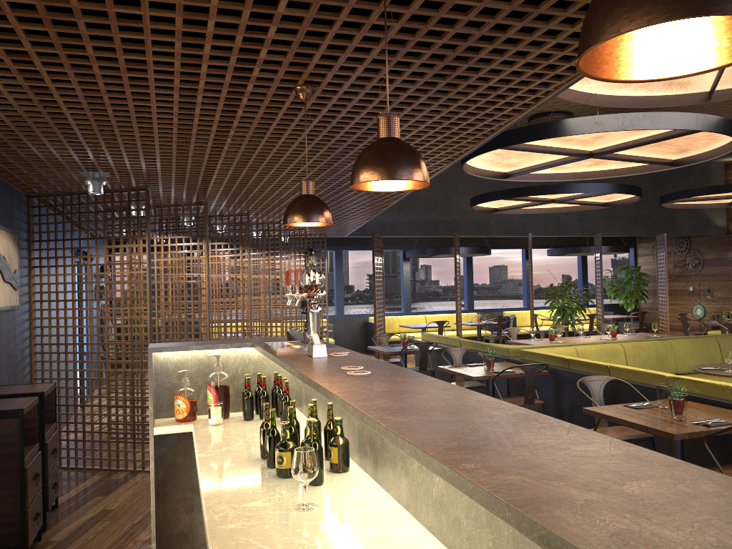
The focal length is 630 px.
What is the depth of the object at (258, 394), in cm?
395.5
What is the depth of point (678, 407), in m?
4.199
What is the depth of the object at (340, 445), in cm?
269.3
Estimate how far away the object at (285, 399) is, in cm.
371.7
